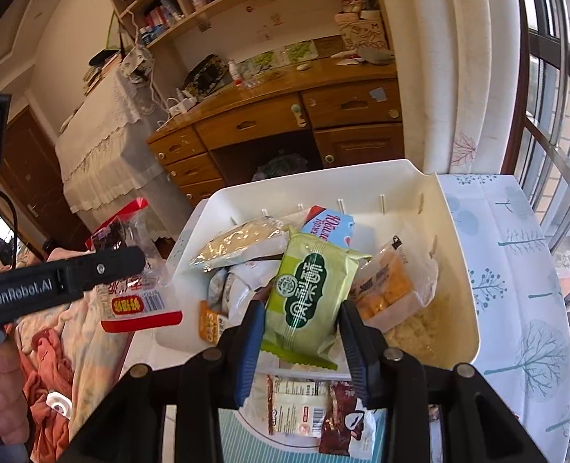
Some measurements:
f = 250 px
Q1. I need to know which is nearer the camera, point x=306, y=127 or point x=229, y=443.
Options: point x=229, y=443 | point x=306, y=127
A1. point x=229, y=443

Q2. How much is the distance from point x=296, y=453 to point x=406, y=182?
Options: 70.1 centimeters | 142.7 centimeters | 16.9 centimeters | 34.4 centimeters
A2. 34.4 centimeters

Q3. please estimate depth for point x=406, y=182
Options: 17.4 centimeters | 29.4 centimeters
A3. 29.4 centimeters

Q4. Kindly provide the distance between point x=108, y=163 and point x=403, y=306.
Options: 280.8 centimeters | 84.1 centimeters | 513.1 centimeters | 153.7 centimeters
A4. 153.7 centimeters

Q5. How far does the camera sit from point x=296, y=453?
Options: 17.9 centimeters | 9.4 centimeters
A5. 17.9 centimeters

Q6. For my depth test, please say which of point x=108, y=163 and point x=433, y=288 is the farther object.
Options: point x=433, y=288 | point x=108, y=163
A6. point x=108, y=163

